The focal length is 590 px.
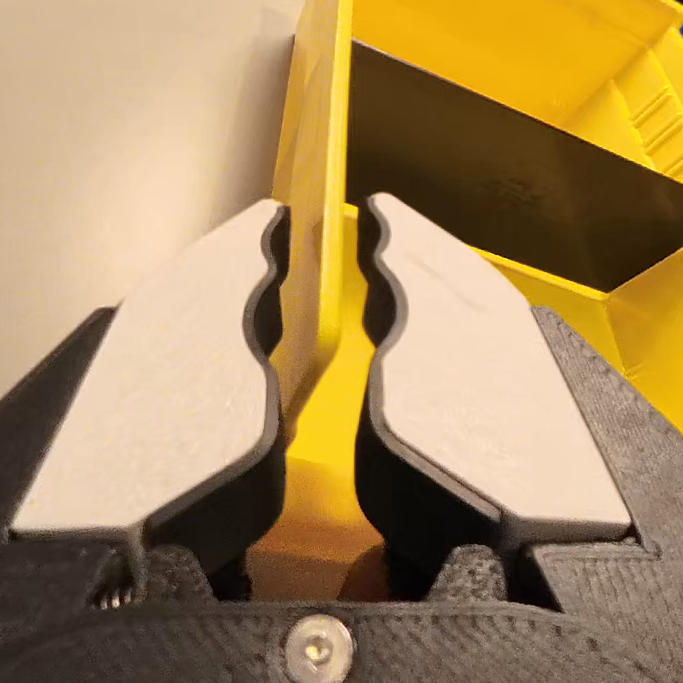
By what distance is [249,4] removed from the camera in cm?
31.2

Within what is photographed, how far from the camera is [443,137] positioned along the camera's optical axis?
0.730 feet

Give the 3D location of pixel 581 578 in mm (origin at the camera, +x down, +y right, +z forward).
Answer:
(22, 24, 65)

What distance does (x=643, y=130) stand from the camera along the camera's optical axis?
1.027ft

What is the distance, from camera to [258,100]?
10.86 inches

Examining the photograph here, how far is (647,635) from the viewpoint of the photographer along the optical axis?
6.1 centimetres

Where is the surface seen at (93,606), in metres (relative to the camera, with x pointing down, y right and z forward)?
(0.025, -0.025, 0.063)

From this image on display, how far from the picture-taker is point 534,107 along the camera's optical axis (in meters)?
0.354

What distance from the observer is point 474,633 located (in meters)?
0.056

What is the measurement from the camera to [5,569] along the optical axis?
0.209ft

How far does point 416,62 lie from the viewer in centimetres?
32.7
